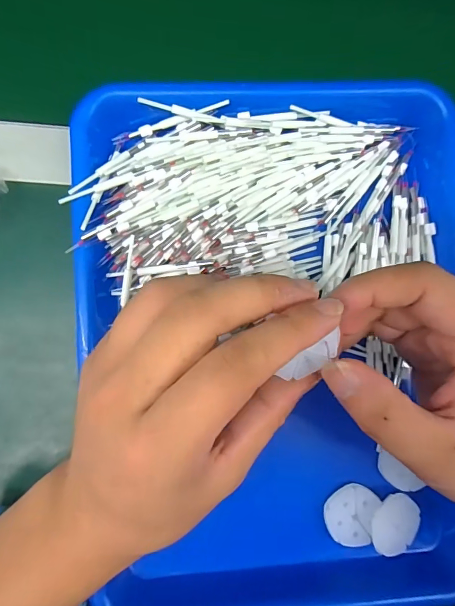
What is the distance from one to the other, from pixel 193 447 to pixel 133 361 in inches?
1.56

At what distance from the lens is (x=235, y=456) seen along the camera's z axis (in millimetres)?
172

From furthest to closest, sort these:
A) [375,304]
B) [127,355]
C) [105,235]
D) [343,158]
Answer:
[343,158] → [105,235] → [375,304] → [127,355]

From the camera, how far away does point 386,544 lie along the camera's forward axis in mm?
246

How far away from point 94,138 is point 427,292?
211 mm

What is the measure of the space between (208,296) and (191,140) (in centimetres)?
14.4

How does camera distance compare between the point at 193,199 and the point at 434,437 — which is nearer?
the point at 434,437

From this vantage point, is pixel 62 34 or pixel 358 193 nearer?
pixel 358 193

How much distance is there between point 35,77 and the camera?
2.117 feet

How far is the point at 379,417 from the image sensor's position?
0.15 m

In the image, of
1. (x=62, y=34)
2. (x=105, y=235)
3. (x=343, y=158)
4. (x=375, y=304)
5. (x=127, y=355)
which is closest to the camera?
(x=127, y=355)

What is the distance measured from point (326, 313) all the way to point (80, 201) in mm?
166

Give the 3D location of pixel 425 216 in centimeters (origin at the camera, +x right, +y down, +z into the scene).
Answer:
(13.5, -5.9, 26.5)

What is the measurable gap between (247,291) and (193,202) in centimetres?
11.3

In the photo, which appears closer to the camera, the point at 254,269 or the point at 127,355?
the point at 127,355

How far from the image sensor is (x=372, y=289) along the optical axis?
16.7 centimetres

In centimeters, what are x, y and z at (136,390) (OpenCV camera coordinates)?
(-3.4, 3.2, 14.3)

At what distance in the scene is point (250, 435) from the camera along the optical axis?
0.17 meters

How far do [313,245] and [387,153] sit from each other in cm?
8.0

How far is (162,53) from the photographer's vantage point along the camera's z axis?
0.68 metres

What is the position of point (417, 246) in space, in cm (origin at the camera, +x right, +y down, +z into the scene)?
(13.0, -3.9, 26.5)

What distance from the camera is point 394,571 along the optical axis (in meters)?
0.27

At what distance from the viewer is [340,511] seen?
0.25 meters
